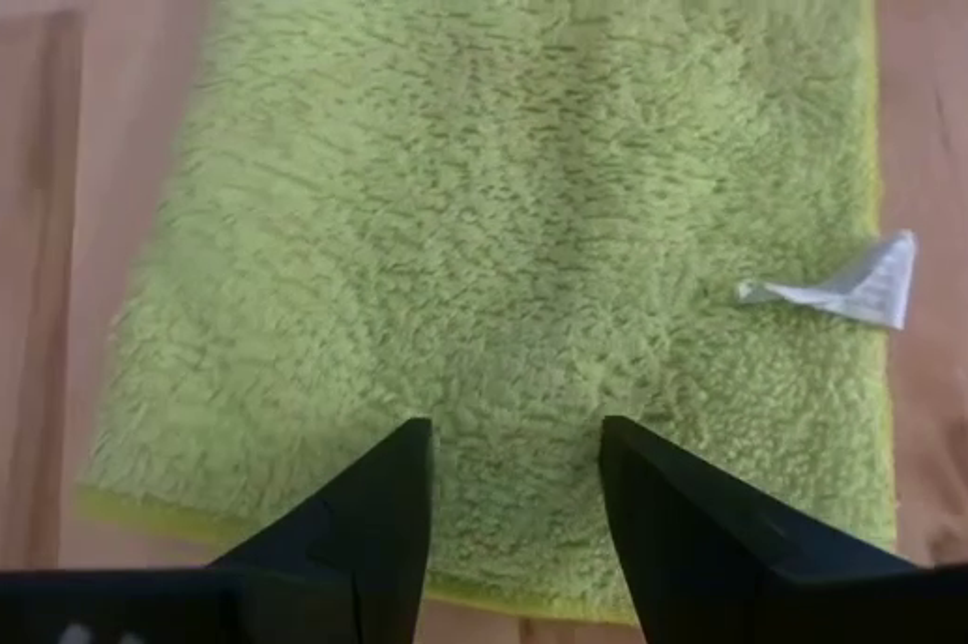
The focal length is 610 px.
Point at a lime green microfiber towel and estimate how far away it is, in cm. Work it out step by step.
Pixel: (489, 186)
Edges: (124, 311), (811, 311)
Apparent size = 811 - 124 = 687 px
Physical size ≈ 13.1 cm
Distance from the camera = focal length · physical size / apparent size = 610 · 13.1 / 687 = 11.6 cm
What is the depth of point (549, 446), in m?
0.108
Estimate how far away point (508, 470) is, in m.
0.108
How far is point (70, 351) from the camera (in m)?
0.125
